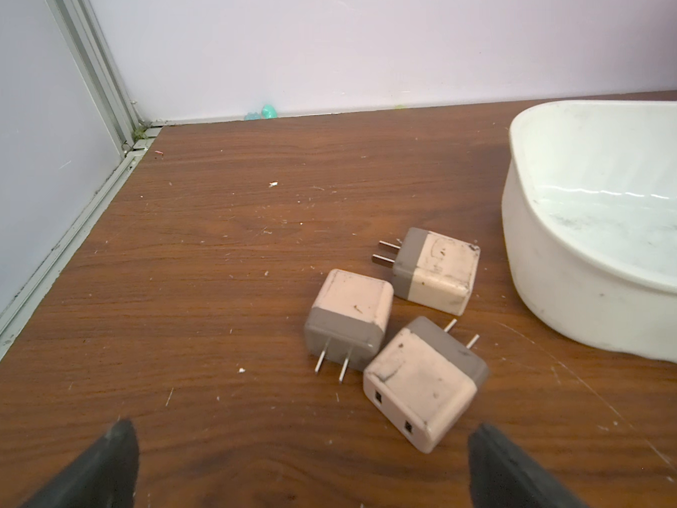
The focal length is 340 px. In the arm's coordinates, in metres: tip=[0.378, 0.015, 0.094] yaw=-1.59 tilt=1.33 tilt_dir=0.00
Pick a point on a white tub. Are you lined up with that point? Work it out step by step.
White tub: pixel (639, 201)
Where the gripper would land, going straight down: (313, 500)
Error right in the picture ≈ 0.249 m
Error up in the picture ≈ 0.163 m
Picture right, in the arm's axes = (cos(yaw), sin(yaw)) = (cos(-1.59), sin(-1.59)) = (-0.019, -1.000)
Picture up, in the arm's axes = (-sin(yaw), cos(yaw)) = (1.000, -0.019)
Move = error right * picture right + error up * picture up = 0.249 * (-0.019, -1.000) + 0.163 * (1.000, -0.019) = (0.158, -0.252) m
New position = tip + move = (0.378, 0.015) + (0.158, -0.252) = (0.536, -0.237) m
Distance to move = sqrt(0.158^2 + (-0.252)^2) = 0.297 m
Lined up (within 0.02 m)? 0.297 >= 0.02, so no
